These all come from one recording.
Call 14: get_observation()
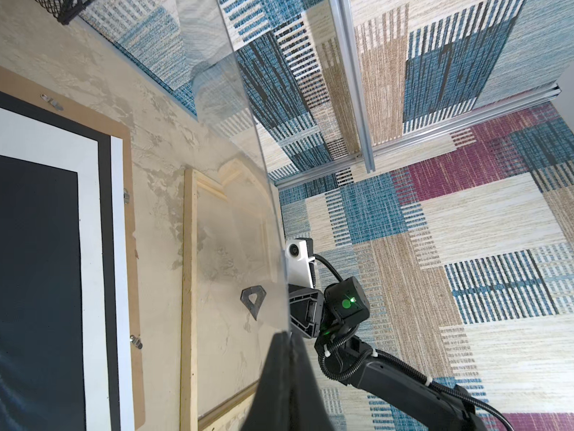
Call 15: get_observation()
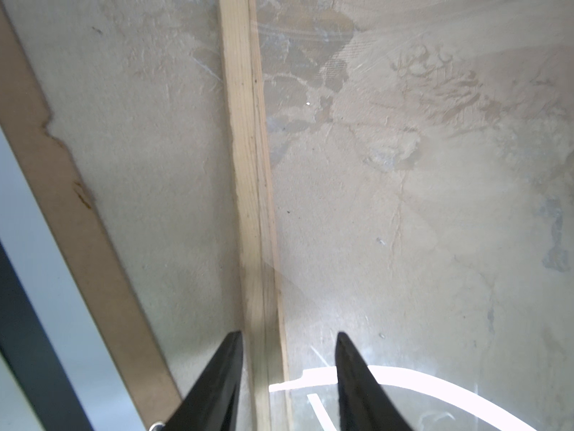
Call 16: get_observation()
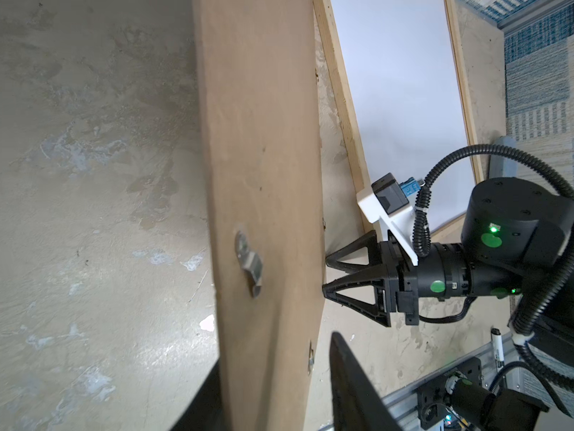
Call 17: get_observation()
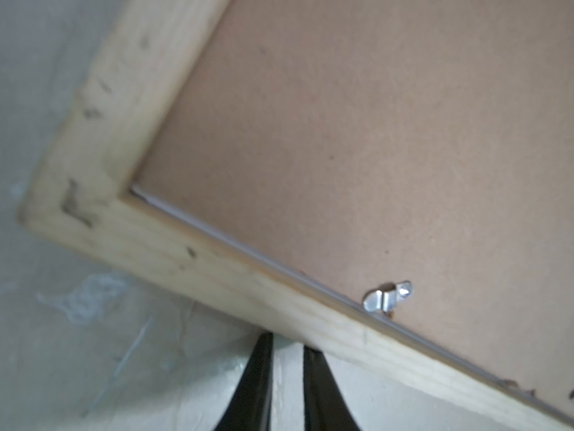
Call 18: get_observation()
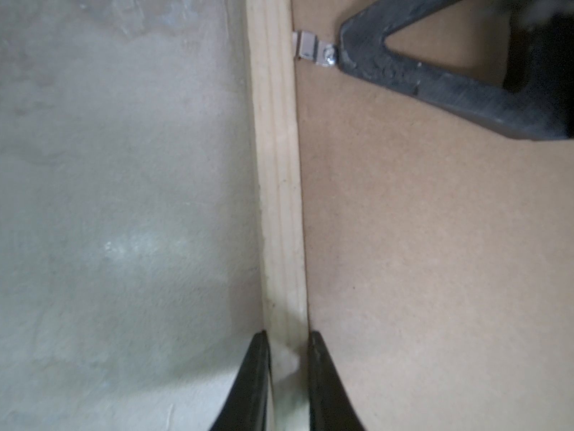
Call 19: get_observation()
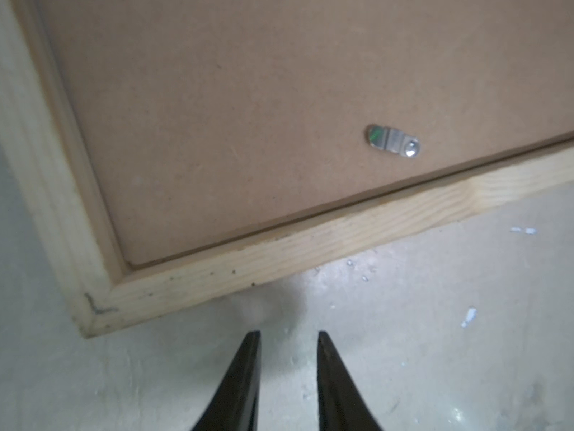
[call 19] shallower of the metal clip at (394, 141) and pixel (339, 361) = pixel (339, 361)
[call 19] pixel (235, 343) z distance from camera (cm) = 10.7
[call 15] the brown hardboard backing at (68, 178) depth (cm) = 10.5
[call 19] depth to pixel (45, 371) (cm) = 9.6
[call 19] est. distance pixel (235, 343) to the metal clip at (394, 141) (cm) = 10.6
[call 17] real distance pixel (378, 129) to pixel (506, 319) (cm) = 12.7
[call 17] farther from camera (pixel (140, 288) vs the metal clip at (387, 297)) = metal clip at (387, 297)
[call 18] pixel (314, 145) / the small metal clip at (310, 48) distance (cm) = 3.1
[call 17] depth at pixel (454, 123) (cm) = 9.1
